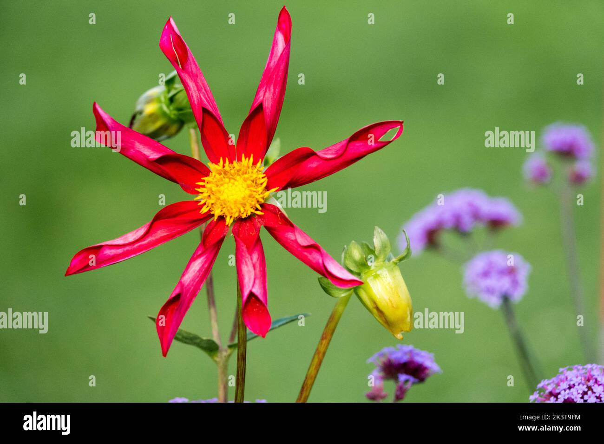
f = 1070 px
- Can you tell how far the yellow disc florets is from the camera? A rough figure will do.
- ~12 inches.
- Can you tell how far the narrow pointed petal seen at (269, 90) is from the camera? A rough figure will do.
- ~12 inches.
- Can you tell how far the thin stalk seen at (211, 297) is from the camera? A rough figure will do.
- ~13 inches.
- Can you tell how far the red dahlia flower seen at (229, 188) is from the camera? A rough figure will do.
- ~12 inches.
- Can you tell how far the point at (154, 230) is from the camera? A rough figure will do.
- ~12 inches.
- Can you tell how far the point at (364, 261) is from the camera? A rough figure will do.
- ~12 inches.
- So how far away from us is the point at (151, 151) in this picture? A rough figure will do.
- ~12 inches.
- Tell me the distance from the camera to the point at (221, 172). A rough figure will do.
- ~12 inches.
